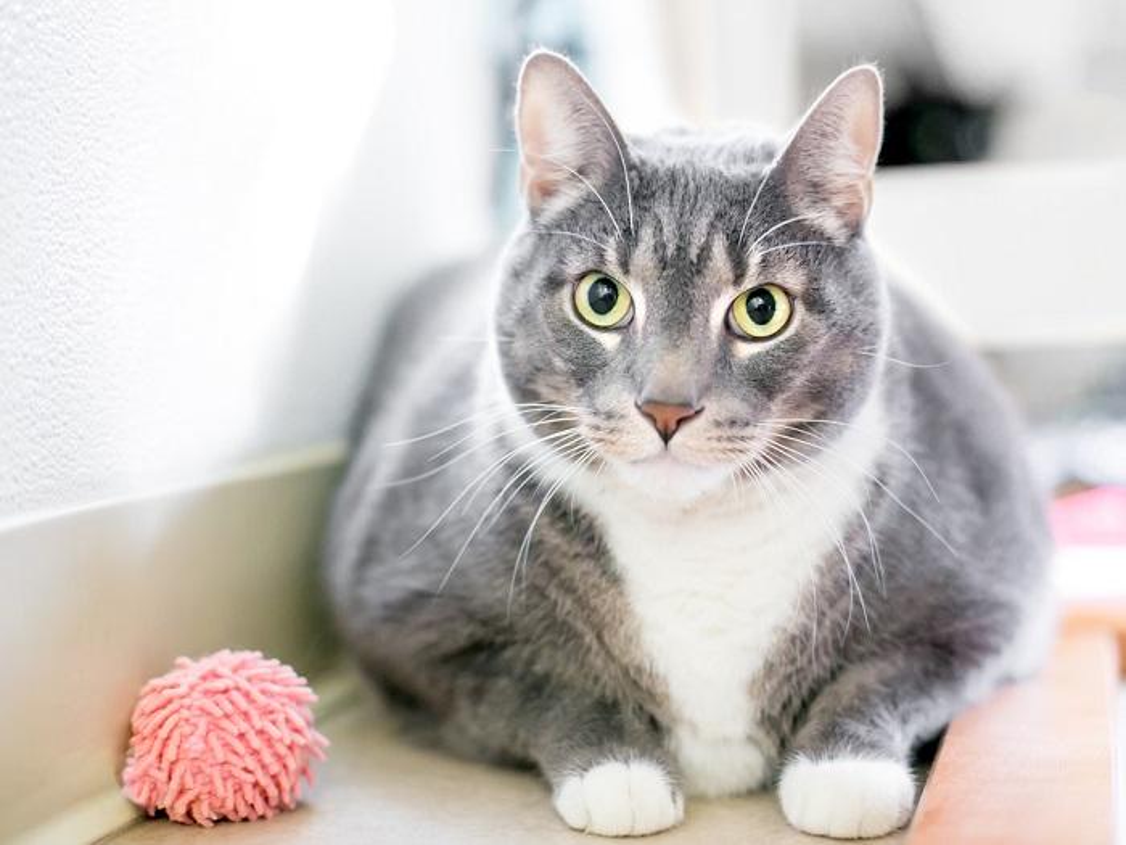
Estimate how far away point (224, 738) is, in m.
0.41
